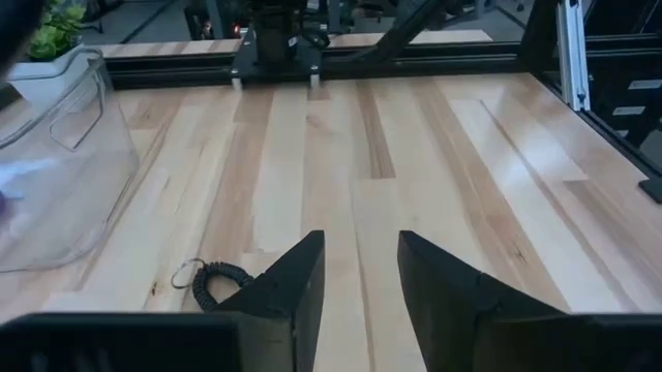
* **the black spring keychain left-right offset from the fingertips (cm; positive means right):** -9.5
* **the black spring keychain depth along approach from the jaw tips (cm):** 11.2
* **in-hand camera vertical offset from the tool axis to the black spring keychain (cm; positive means up):** -8.3
